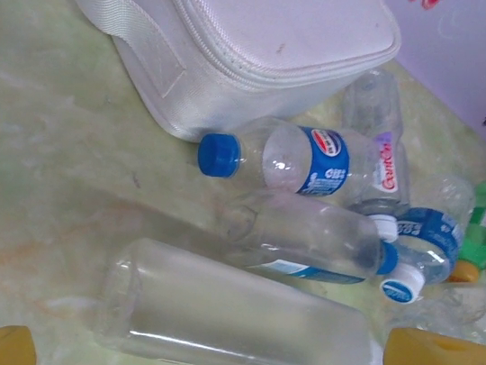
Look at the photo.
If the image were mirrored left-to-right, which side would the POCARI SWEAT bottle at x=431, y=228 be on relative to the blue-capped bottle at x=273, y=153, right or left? Left
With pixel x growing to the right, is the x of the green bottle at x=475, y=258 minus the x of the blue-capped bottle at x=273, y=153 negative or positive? Positive
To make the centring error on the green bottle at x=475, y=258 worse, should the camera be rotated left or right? Left
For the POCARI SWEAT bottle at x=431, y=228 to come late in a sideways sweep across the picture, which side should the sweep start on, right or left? Left
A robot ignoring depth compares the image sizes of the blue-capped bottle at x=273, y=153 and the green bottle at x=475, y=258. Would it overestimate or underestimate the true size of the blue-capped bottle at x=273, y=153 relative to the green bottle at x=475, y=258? Overestimate
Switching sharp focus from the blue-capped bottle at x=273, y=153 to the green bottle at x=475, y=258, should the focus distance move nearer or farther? Farther
